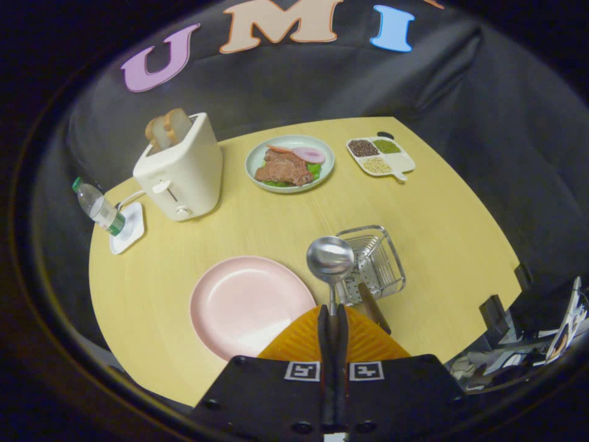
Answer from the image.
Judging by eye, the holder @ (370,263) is 30.7 centimetres from the camera.
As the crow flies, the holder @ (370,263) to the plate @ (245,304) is 21.9 centimetres.
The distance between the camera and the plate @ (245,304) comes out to 28.6 centimetres.
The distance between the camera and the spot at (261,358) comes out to 6.7 centimetres.
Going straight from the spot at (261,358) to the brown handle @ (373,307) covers 16.4 centimetres.
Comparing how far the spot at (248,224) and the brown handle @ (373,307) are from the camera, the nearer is the brown handle @ (373,307).
